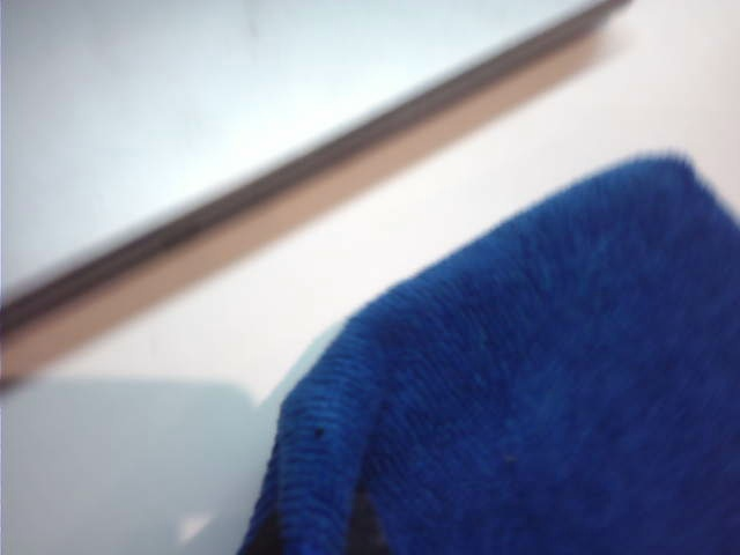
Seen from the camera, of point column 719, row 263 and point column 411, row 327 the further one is point column 719, row 263.
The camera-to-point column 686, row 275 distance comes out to 126 mm.
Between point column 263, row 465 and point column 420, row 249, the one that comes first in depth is point column 263, row 465.
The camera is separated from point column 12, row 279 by 109 mm.
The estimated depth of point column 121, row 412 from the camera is 122 mm.
